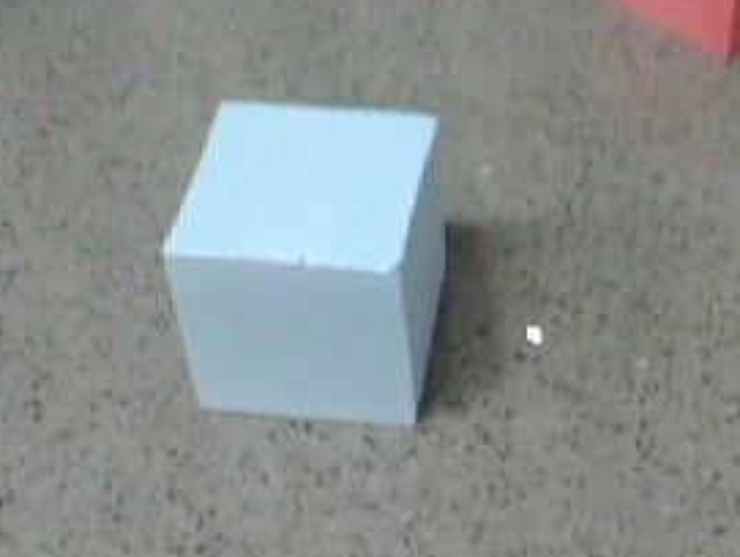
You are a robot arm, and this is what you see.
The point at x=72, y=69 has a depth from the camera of 48.5 centimeters.
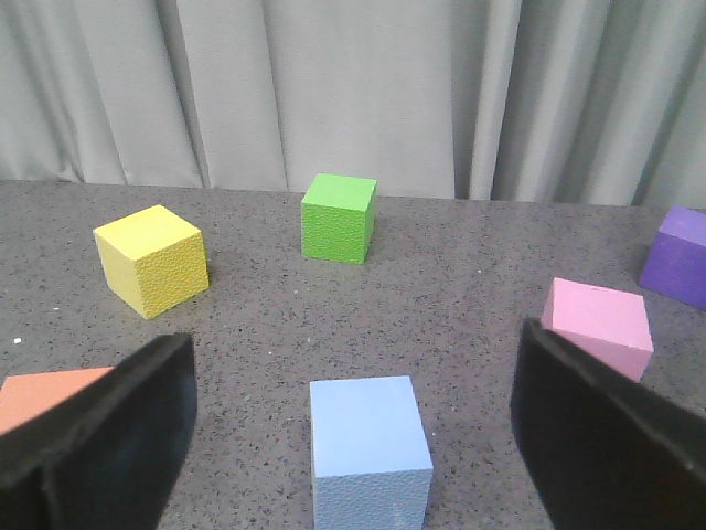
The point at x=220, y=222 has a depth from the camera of 57.0 centimeters.
